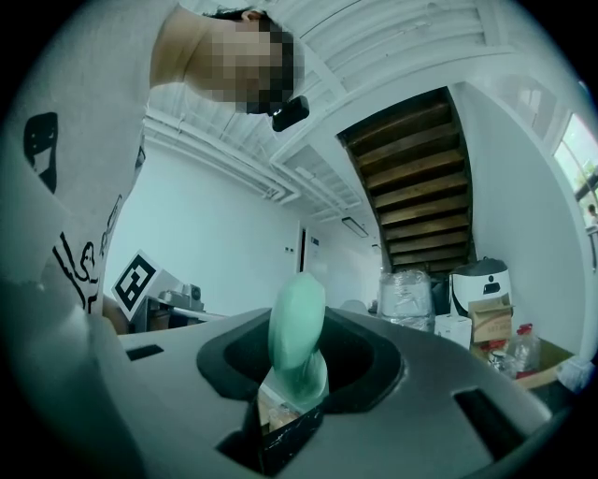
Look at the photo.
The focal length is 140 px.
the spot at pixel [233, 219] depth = 1.75 metres
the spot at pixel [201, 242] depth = 1.43 metres
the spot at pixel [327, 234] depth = 3.16 metres
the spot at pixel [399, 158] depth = 1.23 metres
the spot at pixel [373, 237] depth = 4.23 metres
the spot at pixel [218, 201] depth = 1.63 metres
